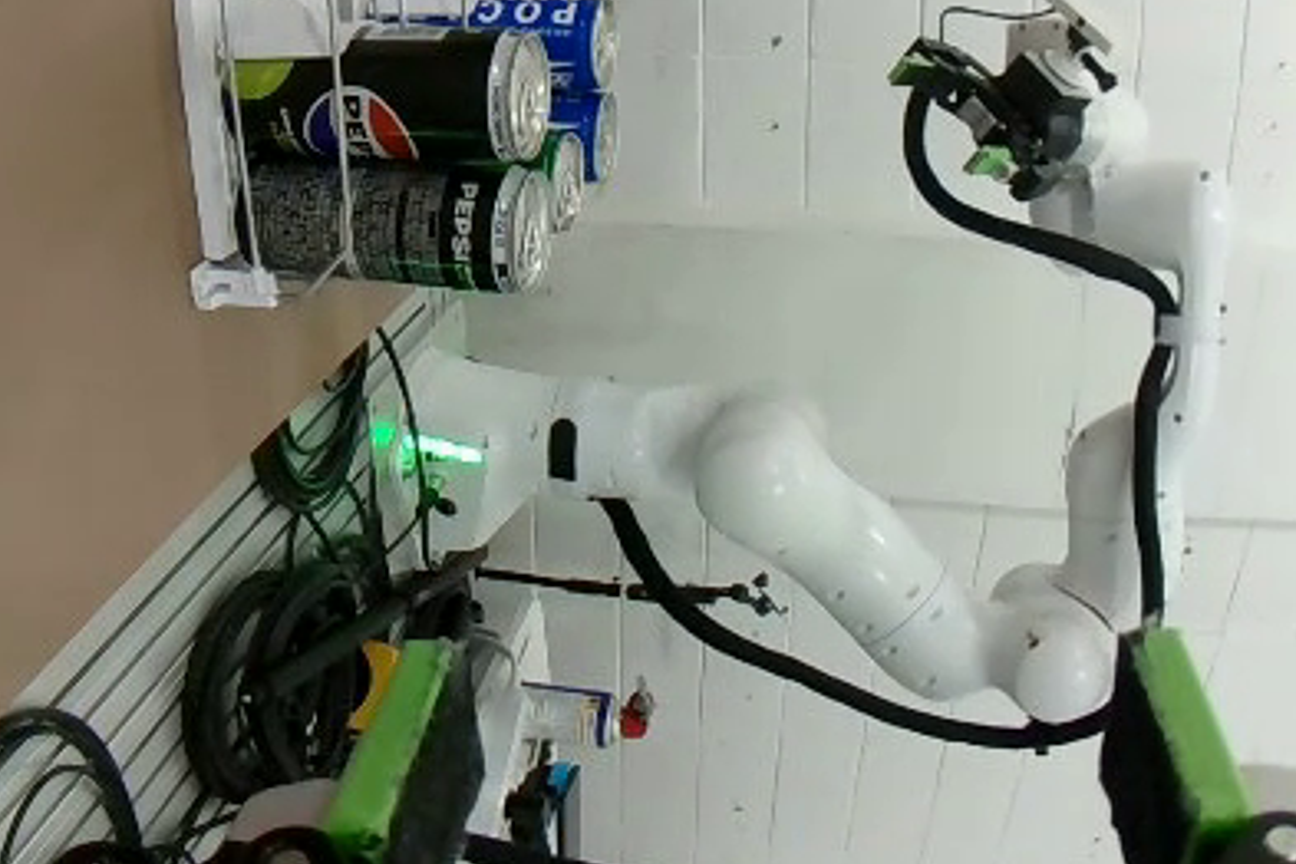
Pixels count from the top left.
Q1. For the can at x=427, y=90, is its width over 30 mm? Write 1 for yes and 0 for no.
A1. 1

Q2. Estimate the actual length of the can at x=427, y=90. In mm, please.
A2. 133 mm

